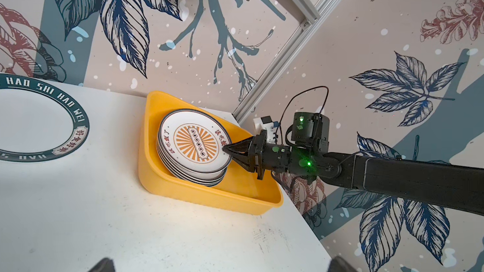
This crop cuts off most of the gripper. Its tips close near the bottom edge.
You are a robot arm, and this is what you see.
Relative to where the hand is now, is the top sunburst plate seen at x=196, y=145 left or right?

left

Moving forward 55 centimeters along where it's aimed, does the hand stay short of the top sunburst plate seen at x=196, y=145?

no

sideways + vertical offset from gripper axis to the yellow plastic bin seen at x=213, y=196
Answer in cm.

left by 0.8, then down by 19.0

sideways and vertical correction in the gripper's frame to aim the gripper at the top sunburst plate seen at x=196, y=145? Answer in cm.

left by 4.9, then down by 14.8

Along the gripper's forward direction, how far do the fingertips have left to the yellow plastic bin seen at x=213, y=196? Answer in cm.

27.3

